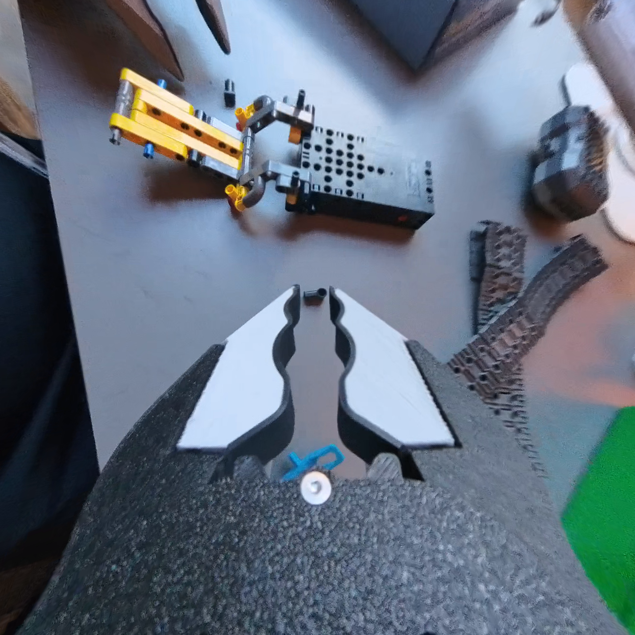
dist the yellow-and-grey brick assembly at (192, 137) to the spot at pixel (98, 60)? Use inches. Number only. 4.5
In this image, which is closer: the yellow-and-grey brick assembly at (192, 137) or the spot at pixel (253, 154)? yellow-and-grey brick assembly at (192, 137)
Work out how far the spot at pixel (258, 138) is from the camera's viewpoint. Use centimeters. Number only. 21.3
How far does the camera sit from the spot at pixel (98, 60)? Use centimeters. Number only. 19.6
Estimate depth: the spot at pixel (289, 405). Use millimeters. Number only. 74
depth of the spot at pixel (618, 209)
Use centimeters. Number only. 28.6
